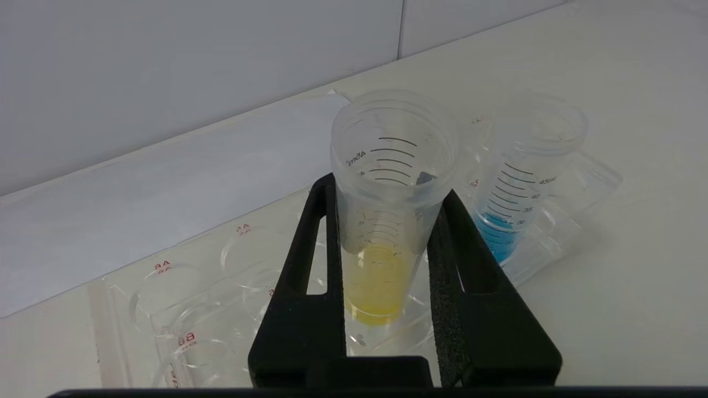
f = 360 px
The spot at pixel x=212, y=205 sits 26.1 centimeters from the camera.
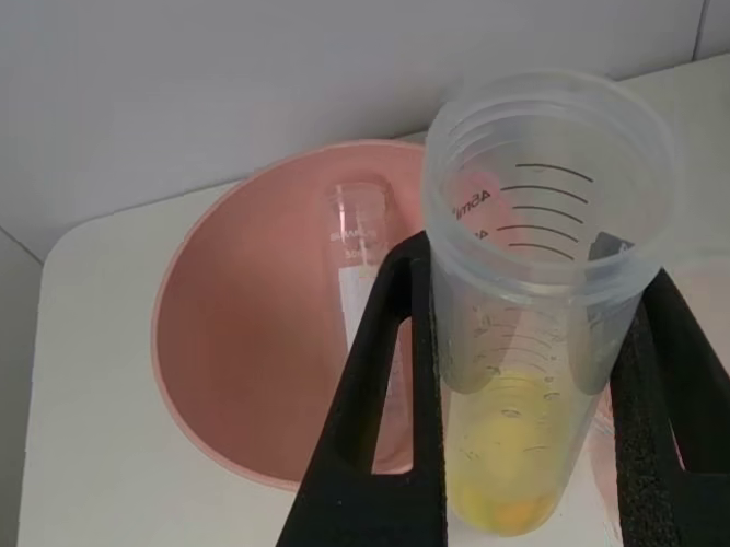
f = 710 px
The tube at x=519, y=406 sits 10.8 centimeters from the camera.
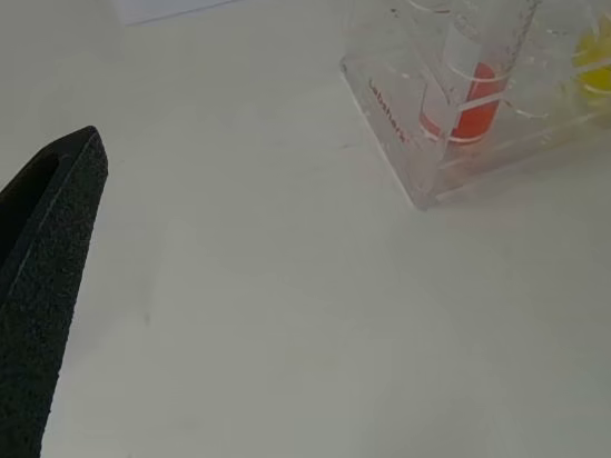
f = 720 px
The spot at pixel x=327, y=183 sits 32.5 centimeters from the camera.
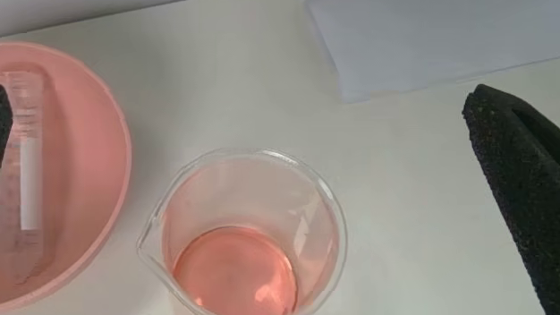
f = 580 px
The spot at pixel x=520, y=171 sits 10.8 centimeters from the camera.
